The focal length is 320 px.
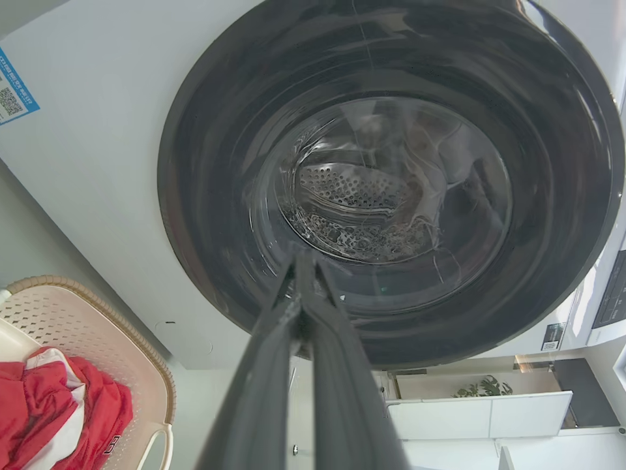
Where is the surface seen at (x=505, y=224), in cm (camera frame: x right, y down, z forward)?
(21.7, -1.2, 36.7)

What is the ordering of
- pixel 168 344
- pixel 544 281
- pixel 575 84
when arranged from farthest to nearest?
pixel 168 344 > pixel 544 281 > pixel 575 84

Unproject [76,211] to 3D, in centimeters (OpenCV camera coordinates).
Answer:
(-34.6, -3.5, 44.7)

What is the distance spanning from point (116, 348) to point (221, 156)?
303 millimetres

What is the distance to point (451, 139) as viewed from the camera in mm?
332

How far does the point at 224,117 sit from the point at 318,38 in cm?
11.3

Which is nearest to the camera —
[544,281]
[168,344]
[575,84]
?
[575,84]

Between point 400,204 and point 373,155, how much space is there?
0.245ft

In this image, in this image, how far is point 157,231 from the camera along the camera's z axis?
1.428ft

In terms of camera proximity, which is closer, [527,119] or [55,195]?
[527,119]

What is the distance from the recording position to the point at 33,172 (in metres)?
0.421

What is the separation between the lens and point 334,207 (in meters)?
0.431

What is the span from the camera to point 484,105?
29.3cm

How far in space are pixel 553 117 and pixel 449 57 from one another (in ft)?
0.350

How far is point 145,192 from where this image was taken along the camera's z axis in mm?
401

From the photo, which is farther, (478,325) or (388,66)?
(478,325)

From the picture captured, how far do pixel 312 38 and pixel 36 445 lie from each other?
495 mm

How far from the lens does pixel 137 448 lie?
40.7 cm

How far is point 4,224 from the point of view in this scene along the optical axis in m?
0.415

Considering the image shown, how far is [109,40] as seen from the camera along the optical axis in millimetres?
308

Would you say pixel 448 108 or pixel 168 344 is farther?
pixel 168 344

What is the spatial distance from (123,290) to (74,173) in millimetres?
216

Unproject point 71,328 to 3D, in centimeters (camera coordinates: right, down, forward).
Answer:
(-30.3, 11.7, 37.6)
